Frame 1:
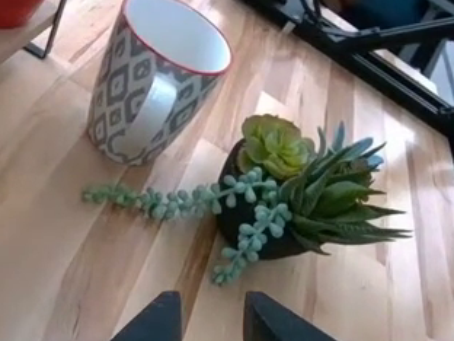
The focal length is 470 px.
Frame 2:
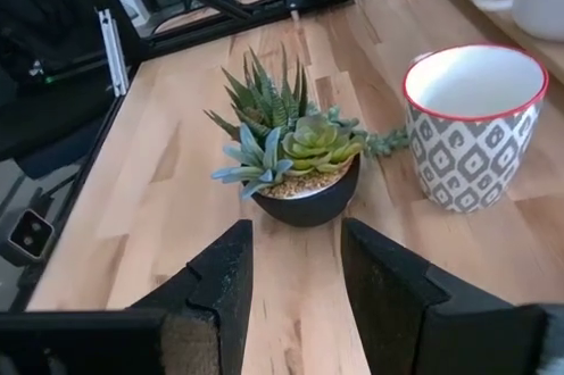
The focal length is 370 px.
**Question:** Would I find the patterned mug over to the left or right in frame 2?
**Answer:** Right.

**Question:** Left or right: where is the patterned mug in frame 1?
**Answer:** Left.

